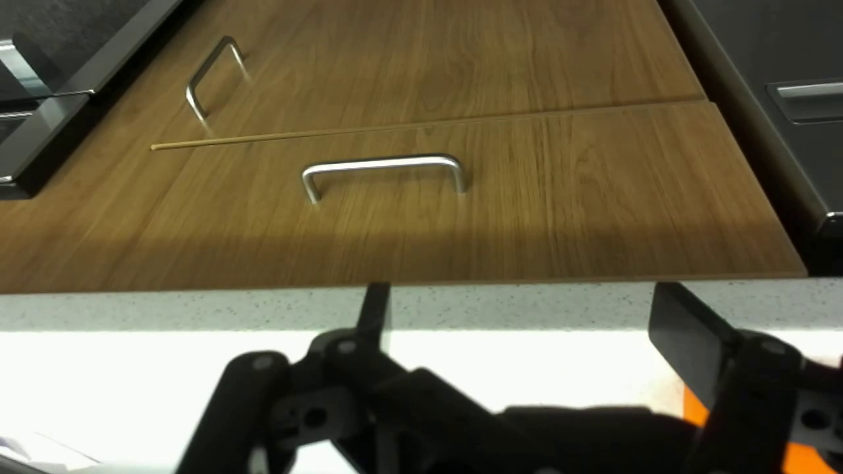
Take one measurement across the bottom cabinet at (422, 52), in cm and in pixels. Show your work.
Actual span ≈ 53.2 cm
Edge pixels: (144, 76), (672, 32)
Apparent span = √((672 - 144)² + (76 - 32)²) = 530 px
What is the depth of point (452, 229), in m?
0.303
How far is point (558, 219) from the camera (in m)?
0.292
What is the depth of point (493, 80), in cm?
40.7
